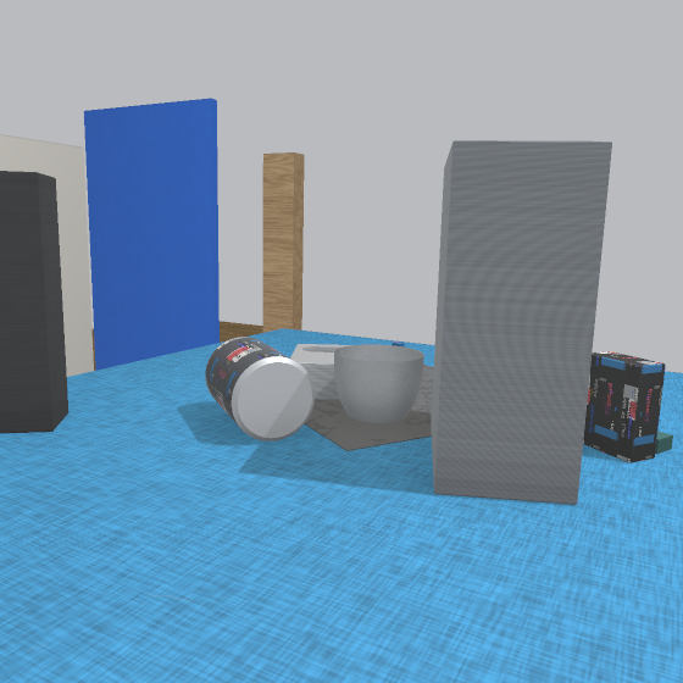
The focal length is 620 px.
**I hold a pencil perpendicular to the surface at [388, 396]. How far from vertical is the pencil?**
Roughly 77 degrees

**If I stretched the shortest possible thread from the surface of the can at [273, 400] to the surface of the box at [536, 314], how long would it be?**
Roughly 103 mm

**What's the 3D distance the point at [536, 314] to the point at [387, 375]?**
Roughly 192 mm

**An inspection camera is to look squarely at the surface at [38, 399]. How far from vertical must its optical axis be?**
Roughly 90 degrees

